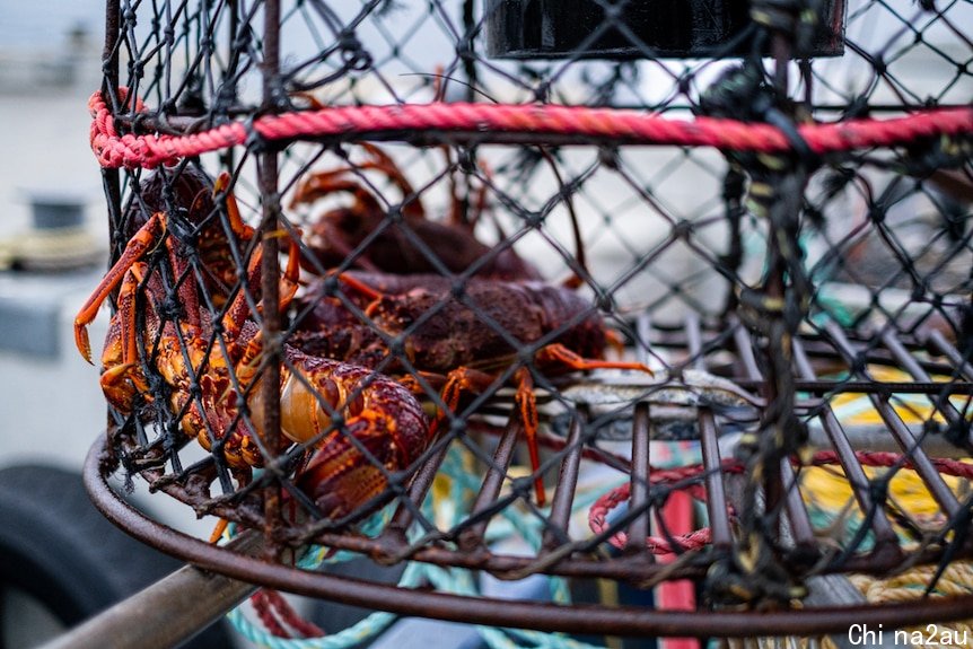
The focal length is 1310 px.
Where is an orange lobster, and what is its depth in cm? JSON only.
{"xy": [459, 333], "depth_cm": 111.0}
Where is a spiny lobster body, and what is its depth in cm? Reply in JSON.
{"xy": [237, 376], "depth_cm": 82.3}
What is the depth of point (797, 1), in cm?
66.9
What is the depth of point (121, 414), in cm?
89.5
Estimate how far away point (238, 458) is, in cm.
83.9
